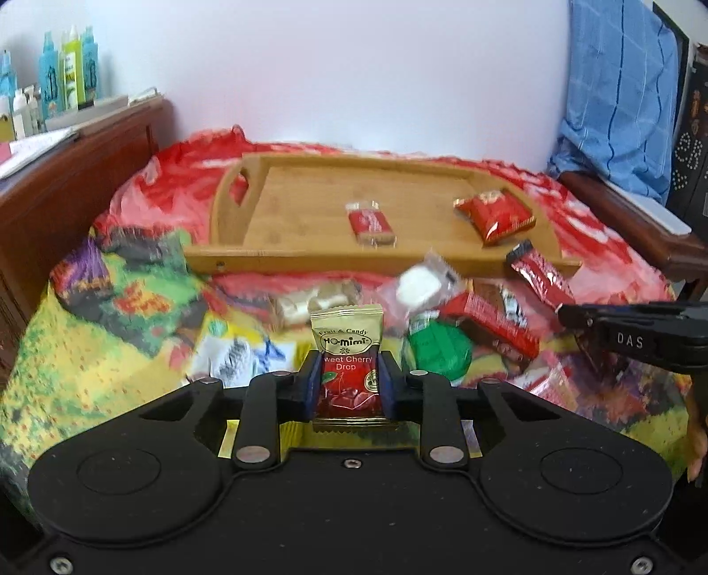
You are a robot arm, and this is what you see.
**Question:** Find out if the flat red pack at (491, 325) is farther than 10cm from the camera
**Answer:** Yes.

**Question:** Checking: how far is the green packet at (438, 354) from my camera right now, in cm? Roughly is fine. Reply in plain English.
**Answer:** The estimated depth of the green packet at (438, 354) from the camera is 20cm.

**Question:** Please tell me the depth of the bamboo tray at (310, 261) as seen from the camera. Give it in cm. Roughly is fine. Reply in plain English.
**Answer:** The camera sees the bamboo tray at (310, 261) at a depth of 25cm.

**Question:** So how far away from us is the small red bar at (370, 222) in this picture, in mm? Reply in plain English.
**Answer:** Relative to the camera, the small red bar at (370, 222) sits at a depth of 315mm.

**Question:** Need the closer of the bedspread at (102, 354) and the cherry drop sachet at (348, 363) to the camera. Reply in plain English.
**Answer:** Comparing the bedspread at (102, 354) and the cherry drop sachet at (348, 363), the smaller distance from the camera belongs to the cherry drop sachet.

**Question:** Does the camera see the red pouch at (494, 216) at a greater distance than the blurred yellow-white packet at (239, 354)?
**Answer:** Yes.

